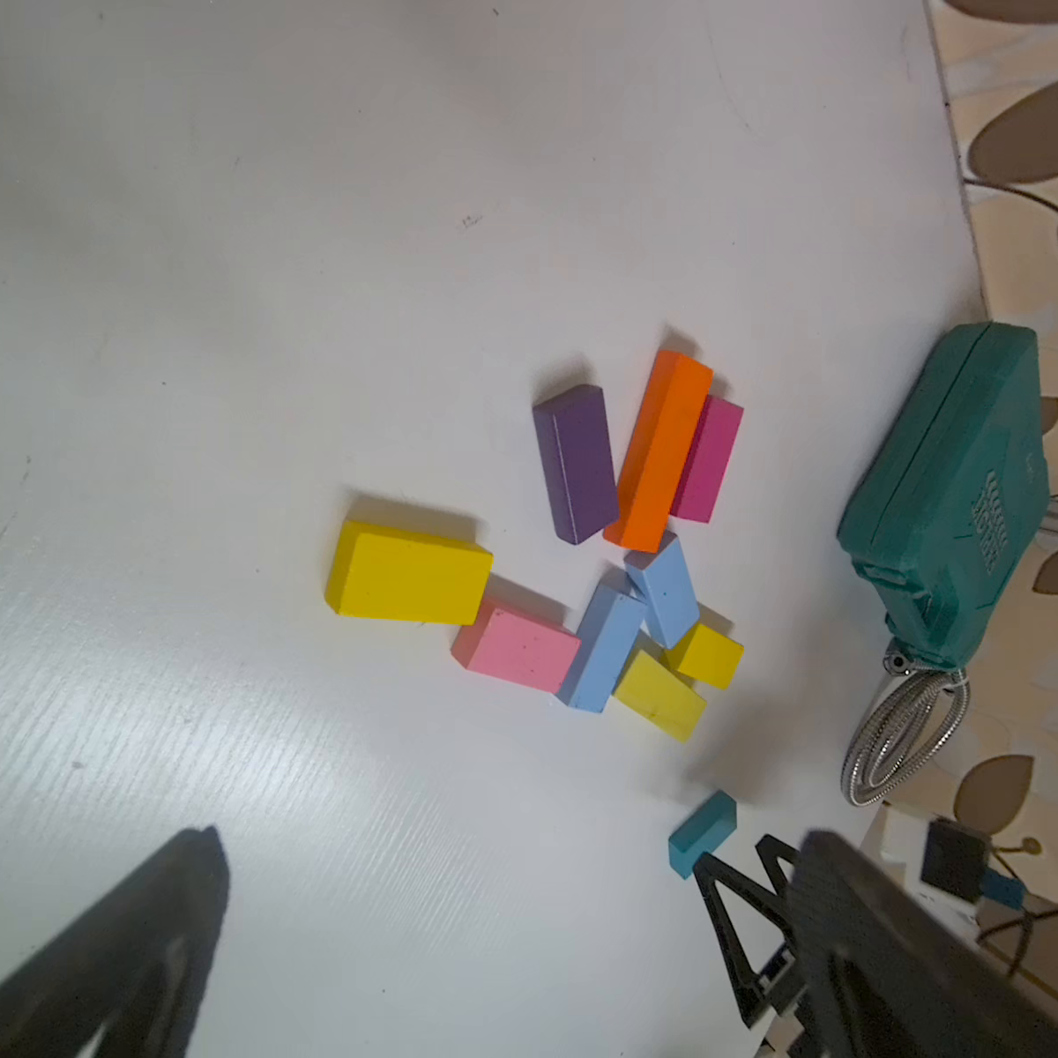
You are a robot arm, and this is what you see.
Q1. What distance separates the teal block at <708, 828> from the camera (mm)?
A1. I'd say 422 mm.

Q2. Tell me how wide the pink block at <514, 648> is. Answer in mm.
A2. It measures about 29 mm.

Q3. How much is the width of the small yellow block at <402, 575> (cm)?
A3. About 3 cm.

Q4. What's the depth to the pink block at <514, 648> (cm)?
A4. Looks like 26 cm.

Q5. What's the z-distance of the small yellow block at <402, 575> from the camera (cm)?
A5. The small yellow block at <402, 575> sits about 22 cm away.

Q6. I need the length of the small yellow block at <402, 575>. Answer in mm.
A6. That's around 61 mm.

